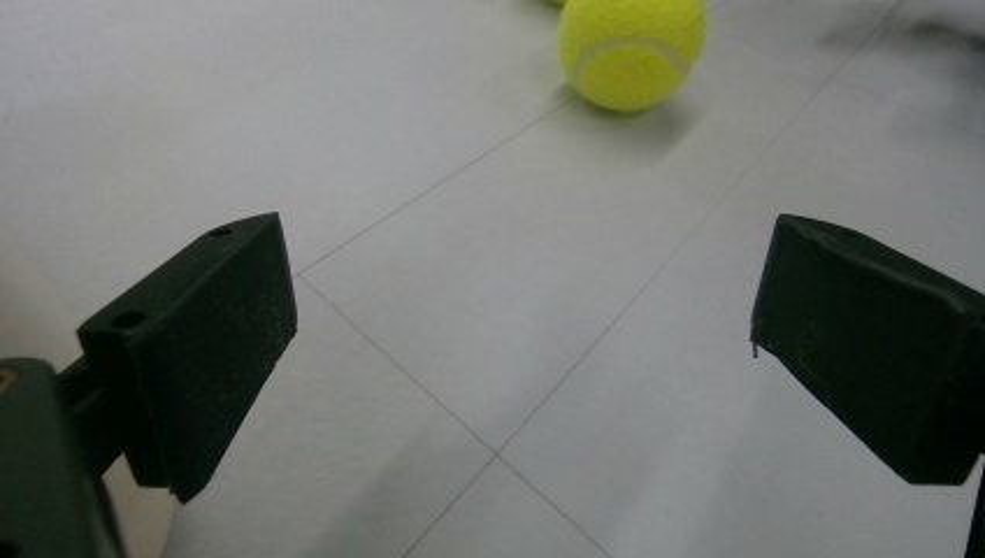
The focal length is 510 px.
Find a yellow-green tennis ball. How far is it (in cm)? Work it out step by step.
Location: (630, 40)
Edges: (561, 55), (698, 55)
Apparent span = 698 - 561 = 137 px
Physical span: about 6.1 cm
Depth = focal length * physical span / apparent span = 510 * 6.1 / 137 = 22.7 cm
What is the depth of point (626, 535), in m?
0.13
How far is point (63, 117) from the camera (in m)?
0.22
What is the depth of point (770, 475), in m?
0.14
